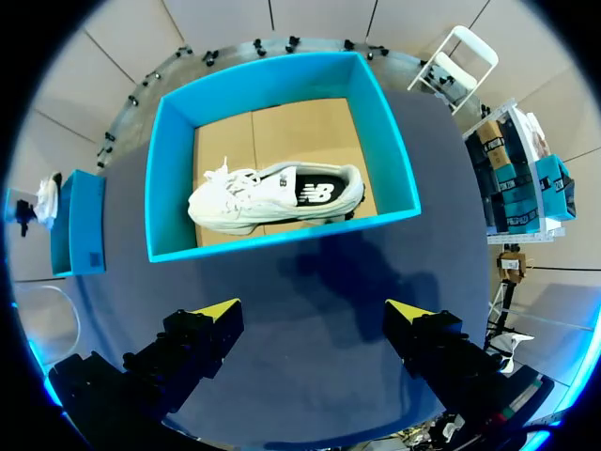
[request] please estimate depth for the white sneaker at <277, 197>
Use cm. Number only.
[reply] 24.4
[request] Quick sanity check: pixel <211, 129> more than 20 cm out from the camera? (Y/N)
[reply] Y.
[request] In this picture, how far from the camera is pixel <290, 184>, in cm? Number only.
[reply] 23.9
[request] Distance of pixel <207, 146> from camera < 20 cm? (Y/N)
[reply] N.
[request] Tell me if pixel <464, 223> is nearer to the camera than 81 cm. (Y/N)
[reply] Y.
[request] If I'm looking through this camera, how far away is pixel <466, 195>, in cm? Number only.
[reply] 36.9
